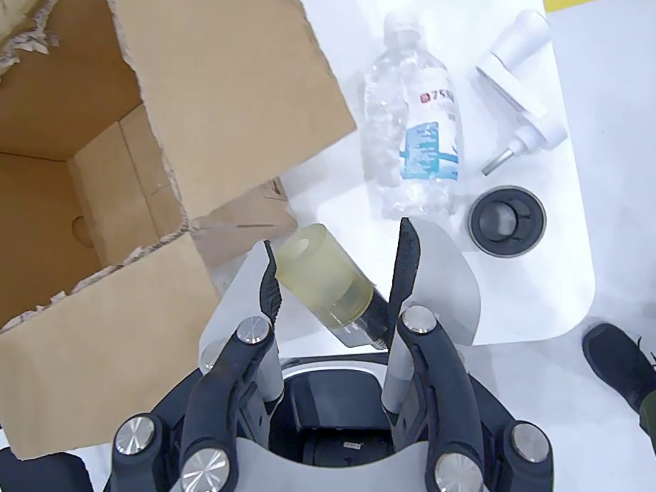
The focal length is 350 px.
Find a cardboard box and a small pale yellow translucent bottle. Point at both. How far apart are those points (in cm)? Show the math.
Cardboard box: at (112, 101), depth ≈ 39.3 cm
Small pale yellow translucent bottle: at (316, 270), depth ≈ 11.3 cm
Gap in the image plane ≈ 31.7 cm
Depth gap = 39.3 - 11.3 = 28.0 cm
Straight-line distance = √(gap in the image plane² + depth gap²) = √(31.7² + 28.0²) = 42.3 cm
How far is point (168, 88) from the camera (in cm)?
21.7
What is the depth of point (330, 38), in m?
0.347
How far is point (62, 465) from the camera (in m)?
0.860
